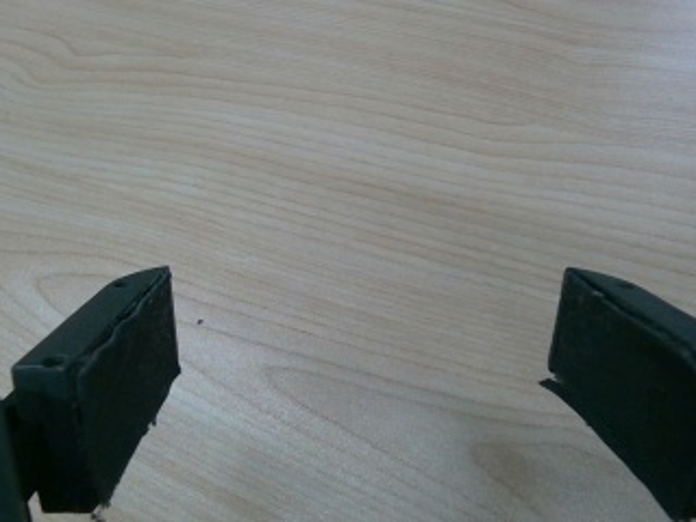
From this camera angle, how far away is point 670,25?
22.6 cm

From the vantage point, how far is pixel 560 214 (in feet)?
0.545

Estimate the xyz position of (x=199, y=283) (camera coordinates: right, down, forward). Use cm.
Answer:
(-4.9, 0.8, 15.4)

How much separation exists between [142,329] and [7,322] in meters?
0.101

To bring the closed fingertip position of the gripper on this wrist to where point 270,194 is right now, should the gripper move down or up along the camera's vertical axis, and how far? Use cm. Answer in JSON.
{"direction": "up", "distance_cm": 3.1}

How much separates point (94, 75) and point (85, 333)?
20.5 cm

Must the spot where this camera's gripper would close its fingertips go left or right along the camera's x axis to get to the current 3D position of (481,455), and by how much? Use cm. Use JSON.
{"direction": "right", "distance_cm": 3.2}

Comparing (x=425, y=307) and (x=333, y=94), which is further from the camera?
(x=333, y=94)

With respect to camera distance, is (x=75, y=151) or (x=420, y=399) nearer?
(x=420, y=399)

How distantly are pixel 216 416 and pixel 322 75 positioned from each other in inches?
6.19

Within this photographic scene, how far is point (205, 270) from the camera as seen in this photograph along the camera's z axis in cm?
15.7

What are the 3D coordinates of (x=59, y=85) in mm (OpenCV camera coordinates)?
(-140, -85, 221)

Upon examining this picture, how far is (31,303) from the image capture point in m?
0.151

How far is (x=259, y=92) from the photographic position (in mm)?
211

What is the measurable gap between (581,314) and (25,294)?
166mm

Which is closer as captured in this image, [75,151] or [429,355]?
[429,355]

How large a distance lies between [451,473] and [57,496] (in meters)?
0.089

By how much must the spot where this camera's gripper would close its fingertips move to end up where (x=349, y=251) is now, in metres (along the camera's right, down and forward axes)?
(-0.002, -0.010, 0.047)

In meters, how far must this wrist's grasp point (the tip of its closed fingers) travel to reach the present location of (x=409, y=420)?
0.042

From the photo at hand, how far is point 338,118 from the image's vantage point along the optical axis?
0.198 meters

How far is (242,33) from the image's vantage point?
239mm

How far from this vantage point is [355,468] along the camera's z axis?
121 millimetres

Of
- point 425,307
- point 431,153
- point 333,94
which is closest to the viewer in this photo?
point 425,307

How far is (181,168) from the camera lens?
185 millimetres

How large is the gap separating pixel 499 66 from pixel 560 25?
0.046 metres

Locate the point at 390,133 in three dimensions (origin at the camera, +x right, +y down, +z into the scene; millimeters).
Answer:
(17, -51, 192)

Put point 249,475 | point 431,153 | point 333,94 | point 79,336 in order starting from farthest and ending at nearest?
point 333,94 → point 431,153 → point 249,475 → point 79,336
